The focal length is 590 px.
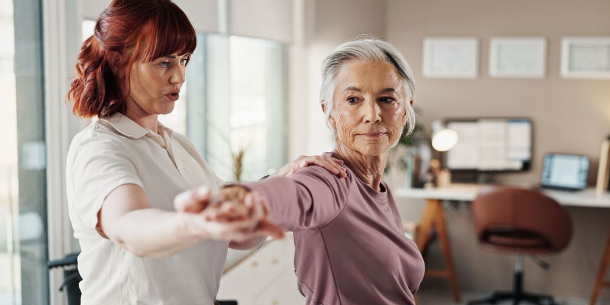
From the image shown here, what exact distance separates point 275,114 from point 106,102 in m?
2.87

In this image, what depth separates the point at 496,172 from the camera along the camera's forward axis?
4.62 metres

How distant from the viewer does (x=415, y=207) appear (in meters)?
4.85

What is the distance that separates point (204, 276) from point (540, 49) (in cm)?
393

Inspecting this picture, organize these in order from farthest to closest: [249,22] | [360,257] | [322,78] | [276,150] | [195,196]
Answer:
[276,150] → [249,22] → [322,78] → [360,257] → [195,196]

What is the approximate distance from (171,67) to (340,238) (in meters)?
0.48

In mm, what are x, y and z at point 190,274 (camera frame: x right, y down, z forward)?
(-236, 249, 1218)

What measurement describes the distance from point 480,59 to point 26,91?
11.8 ft

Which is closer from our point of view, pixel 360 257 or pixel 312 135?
pixel 360 257

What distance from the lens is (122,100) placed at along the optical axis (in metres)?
1.21

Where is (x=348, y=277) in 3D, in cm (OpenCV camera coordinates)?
(8, 24, 112)

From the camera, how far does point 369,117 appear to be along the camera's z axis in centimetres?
121

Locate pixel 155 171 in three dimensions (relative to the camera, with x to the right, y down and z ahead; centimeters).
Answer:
(-30, 4, 119)

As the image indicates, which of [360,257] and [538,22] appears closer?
[360,257]

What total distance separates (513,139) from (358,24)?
58.1 inches

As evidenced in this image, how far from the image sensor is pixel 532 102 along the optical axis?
4559 millimetres

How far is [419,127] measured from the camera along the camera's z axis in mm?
4402

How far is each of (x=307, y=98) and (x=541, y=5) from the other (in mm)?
1924

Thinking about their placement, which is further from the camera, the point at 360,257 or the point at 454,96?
the point at 454,96

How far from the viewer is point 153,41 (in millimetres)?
1142

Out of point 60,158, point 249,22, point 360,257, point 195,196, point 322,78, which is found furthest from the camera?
point 249,22

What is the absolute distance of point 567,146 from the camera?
4496 millimetres

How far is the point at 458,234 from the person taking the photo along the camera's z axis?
4.79 m
